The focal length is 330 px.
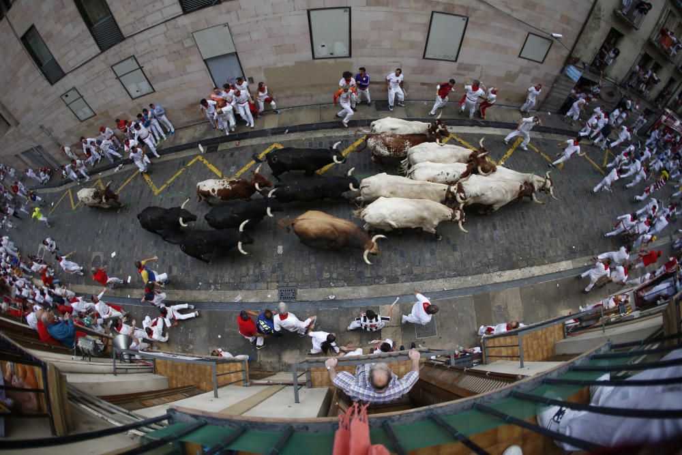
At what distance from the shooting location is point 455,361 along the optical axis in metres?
7.11

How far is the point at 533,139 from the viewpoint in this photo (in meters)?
13.3

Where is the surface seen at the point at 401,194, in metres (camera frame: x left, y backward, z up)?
(-1.78, -9.67, 0.98)

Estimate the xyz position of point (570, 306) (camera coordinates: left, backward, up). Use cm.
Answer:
(-688, -985, -237)

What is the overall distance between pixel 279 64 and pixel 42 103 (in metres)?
10.7

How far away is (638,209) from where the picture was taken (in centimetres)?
1198

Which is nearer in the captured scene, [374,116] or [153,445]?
[153,445]

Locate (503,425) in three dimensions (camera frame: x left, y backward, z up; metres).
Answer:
(-1.50, -3.02, -1.82)

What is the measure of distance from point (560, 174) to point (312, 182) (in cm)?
929

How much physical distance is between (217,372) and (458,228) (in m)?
7.92

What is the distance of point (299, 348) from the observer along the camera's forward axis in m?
9.12

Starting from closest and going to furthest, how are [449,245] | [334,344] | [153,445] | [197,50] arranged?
[153,445]
[334,344]
[449,245]
[197,50]

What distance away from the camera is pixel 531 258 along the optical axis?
1029 centimetres

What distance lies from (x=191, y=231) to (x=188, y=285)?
5.86 ft

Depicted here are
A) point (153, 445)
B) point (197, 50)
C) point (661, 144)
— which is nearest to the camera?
point (153, 445)

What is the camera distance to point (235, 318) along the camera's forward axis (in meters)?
9.65

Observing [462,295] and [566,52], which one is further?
[566,52]

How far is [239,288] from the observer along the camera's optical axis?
10000mm

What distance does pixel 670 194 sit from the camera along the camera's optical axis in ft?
43.2

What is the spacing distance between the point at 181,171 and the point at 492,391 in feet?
42.1

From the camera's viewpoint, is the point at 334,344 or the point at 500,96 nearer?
the point at 334,344

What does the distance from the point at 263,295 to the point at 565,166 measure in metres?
12.0

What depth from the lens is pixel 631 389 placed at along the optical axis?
260cm
